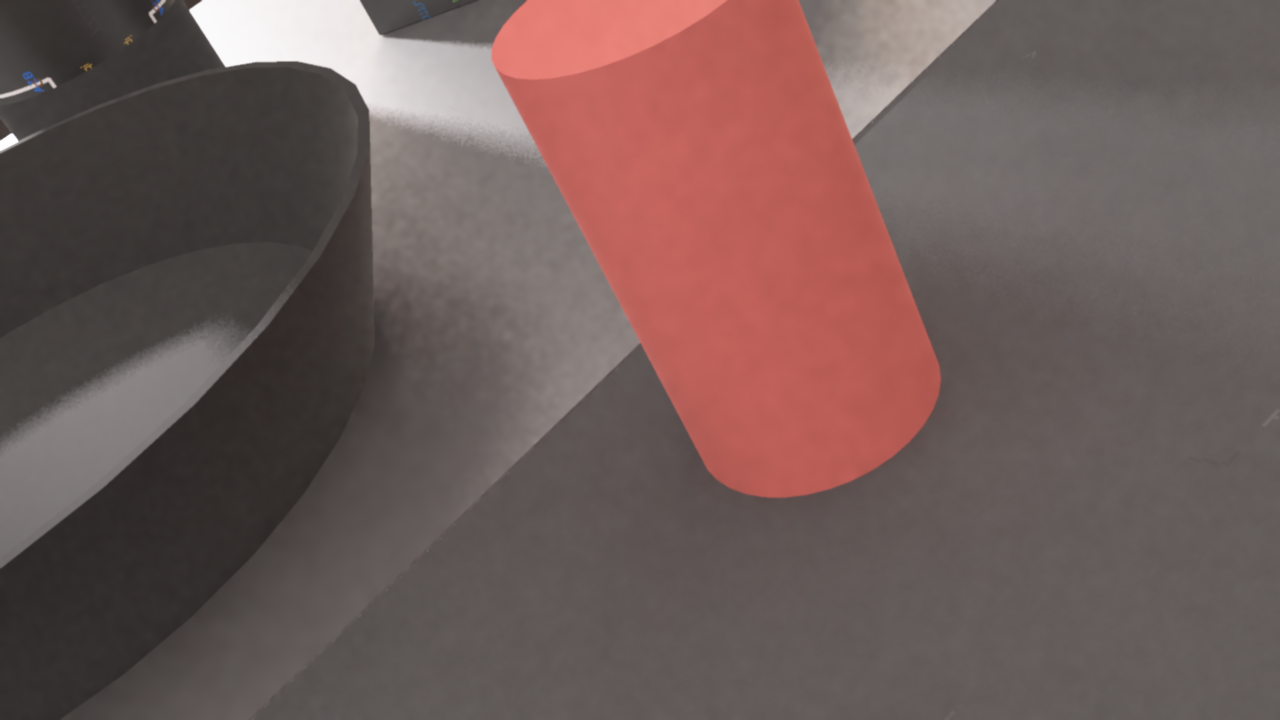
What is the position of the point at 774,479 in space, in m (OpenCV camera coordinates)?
(0.022, 0.020, 0.241)

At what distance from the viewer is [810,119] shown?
212 mm

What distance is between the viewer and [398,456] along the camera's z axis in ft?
0.987

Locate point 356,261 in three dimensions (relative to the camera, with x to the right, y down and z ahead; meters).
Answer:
(-0.060, -0.021, 0.306)

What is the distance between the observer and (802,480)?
24.0 centimetres

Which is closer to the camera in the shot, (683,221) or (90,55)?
(683,221)

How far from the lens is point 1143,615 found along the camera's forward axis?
196 millimetres

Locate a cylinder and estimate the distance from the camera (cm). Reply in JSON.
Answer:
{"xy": [730, 228], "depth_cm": 21.1}

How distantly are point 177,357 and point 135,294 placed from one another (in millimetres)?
54

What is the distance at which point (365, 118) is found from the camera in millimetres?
328

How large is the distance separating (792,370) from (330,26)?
1.234 ft

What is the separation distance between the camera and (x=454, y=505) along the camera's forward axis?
279 mm

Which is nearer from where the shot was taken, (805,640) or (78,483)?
(805,640)

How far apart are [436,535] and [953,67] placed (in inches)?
6.26

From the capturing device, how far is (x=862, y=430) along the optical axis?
0.235m

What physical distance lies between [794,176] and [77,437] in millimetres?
224

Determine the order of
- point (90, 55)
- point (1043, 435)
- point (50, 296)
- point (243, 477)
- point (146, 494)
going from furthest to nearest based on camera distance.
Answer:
point (90, 55) > point (50, 296) > point (243, 477) > point (146, 494) > point (1043, 435)

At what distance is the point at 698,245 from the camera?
213 millimetres
